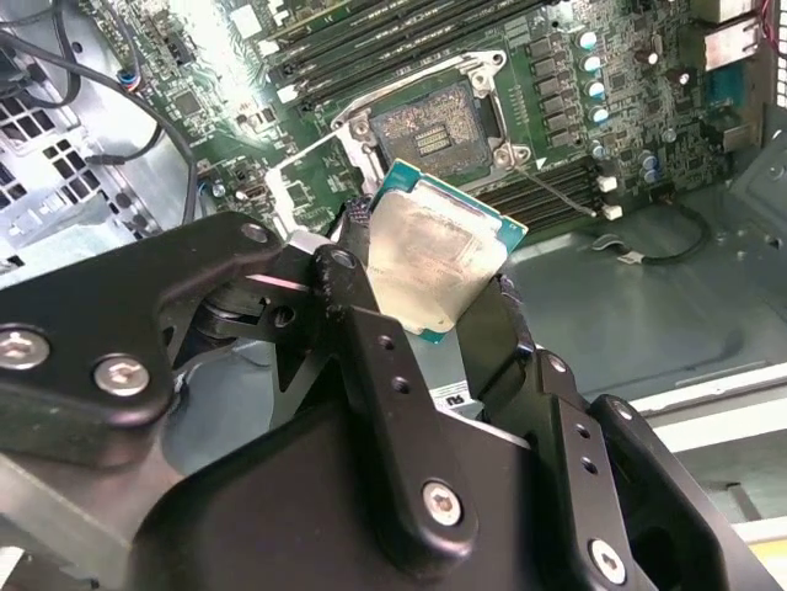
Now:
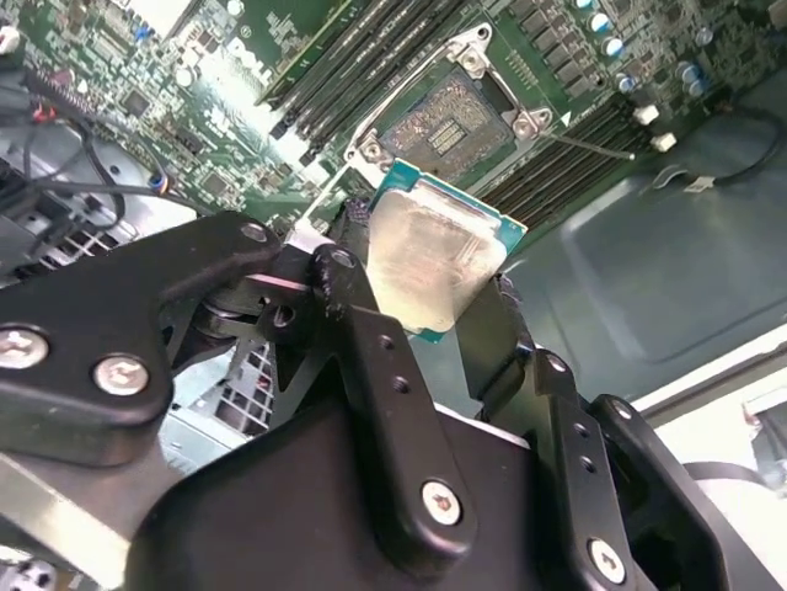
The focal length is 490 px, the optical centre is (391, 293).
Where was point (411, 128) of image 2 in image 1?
[403, 120]
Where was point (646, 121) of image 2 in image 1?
[605, 188]
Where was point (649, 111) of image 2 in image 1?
[610, 181]
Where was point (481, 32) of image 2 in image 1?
[496, 57]
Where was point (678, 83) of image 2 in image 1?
[638, 166]
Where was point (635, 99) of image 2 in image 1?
[602, 166]
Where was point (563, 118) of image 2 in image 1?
[538, 162]
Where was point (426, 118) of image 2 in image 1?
[420, 116]
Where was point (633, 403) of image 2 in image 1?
hidden
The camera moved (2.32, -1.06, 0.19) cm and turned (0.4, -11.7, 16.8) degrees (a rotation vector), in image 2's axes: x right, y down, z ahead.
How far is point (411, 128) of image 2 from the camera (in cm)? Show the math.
Same point in image 1: (403, 120)
Lens distortion: small
Without the rotation = (403, 120) rotated by (-0.4, 11.7, -16.8) degrees = (452, 110)
Parallax in x = 452 - 411 = 41 px
Pixels from centre = 452 - 391 = 61 px
Depth = (focal length × move right - pixels from centre × move ahead) / parallax = (490 × 2.32 - 61 × 0.19) / 41 = (1136.8 - 11.59) / 41 = 1125.21 / 41 = 27.4 cm
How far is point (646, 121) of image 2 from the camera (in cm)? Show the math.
Same point in image 1: (605, 188)
Lens distortion: small
Without the rotation = (605, 188) rotated by (-0.4, 11.7, -16.8) degrees = (690, 101)
Parallax in x = 690 - 646 = 44 px
Pixels from centre = 690 - 391 = 299 px
Depth = (focal length × move right - pixels from centre × move ahead) / parallax = (490 × 2.32 - 299 × 0.19) / 44 = (1136.8 - 56.81) / 44 = 1079.99 / 44 = 24.5 cm
